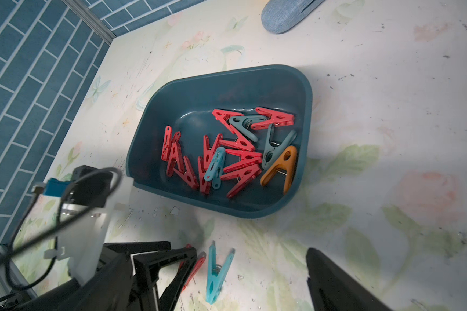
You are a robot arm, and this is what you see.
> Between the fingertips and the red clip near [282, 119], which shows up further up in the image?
The red clip near [282, 119] is further up in the image.
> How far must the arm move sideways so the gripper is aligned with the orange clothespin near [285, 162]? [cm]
Best guess: 8.4cm right.
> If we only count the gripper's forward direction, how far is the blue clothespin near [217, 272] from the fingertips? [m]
It's 0.077m.
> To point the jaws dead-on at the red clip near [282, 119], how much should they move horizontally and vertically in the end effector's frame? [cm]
It's 9.0cm right and 2.0cm up in the gripper's frame.
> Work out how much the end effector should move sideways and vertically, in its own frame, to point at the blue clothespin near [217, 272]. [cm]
It's 0.4cm right and 13.1cm down.
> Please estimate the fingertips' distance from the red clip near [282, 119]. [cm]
That's about 19.8cm.
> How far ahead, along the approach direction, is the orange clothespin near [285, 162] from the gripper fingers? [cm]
It's 12.7cm.
